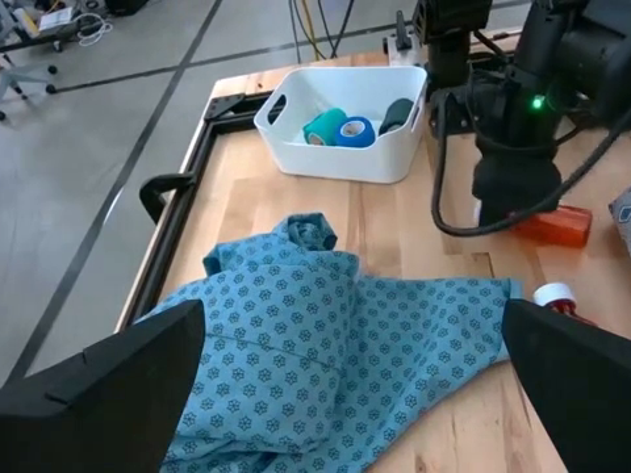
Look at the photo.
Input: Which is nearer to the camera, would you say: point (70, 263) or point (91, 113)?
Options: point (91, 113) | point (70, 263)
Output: point (70, 263)
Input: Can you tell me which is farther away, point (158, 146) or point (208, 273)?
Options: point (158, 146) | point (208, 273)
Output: point (158, 146)
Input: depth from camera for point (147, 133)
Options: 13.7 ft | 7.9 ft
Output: 7.9 ft
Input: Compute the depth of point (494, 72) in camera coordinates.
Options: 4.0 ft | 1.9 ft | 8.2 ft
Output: 1.9 ft
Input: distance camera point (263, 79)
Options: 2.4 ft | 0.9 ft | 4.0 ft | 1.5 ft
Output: 2.4 ft
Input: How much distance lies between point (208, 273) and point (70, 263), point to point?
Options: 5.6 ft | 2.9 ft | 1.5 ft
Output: 5.6 ft
